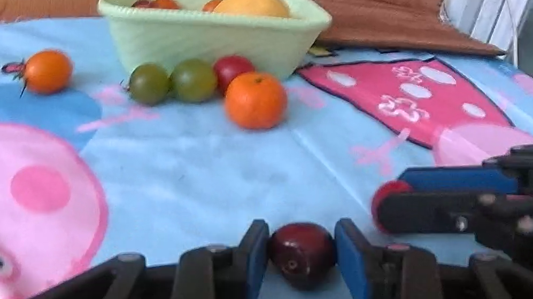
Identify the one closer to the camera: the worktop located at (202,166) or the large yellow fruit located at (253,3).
The worktop is closer.
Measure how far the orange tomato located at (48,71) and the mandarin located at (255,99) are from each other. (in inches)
About 5.5 inches.
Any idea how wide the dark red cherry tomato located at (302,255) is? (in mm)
Best guess: 25 millimeters.
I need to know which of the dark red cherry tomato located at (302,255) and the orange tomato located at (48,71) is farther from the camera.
Looks like the orange tomato.
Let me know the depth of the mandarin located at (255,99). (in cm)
It's 23.1 centimeters away.
